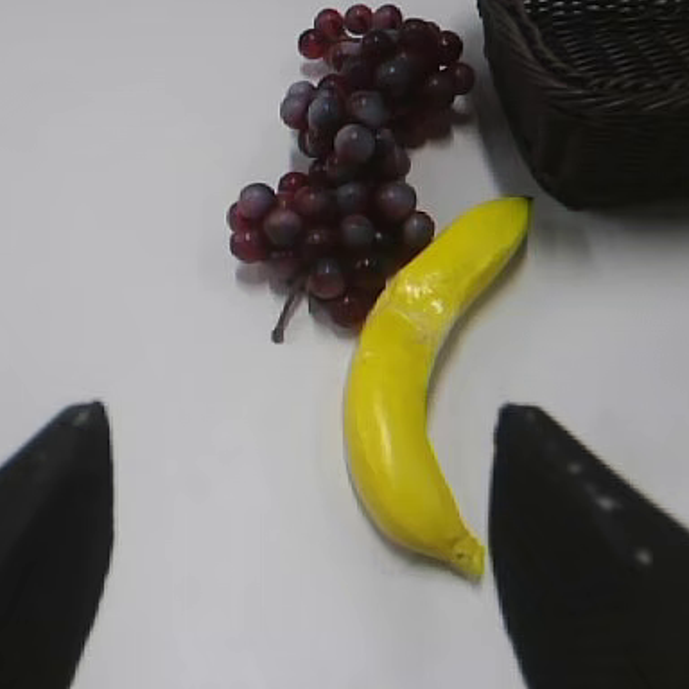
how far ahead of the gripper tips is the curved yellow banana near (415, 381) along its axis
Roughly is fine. Along where the gripper points, the separation between its tips and the curved yellow banana near (415, 381) is 21 centimetres.
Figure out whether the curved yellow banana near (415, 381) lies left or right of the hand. The curved yellow banana near (415, 381) is positioned to the gripper's right.
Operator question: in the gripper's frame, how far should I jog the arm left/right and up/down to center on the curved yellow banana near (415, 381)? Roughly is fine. The sideways and vertical offset from the gripper's axis to the curved yellow banana near (415, 381) is 5 centimetres right and 11 centimetres down.
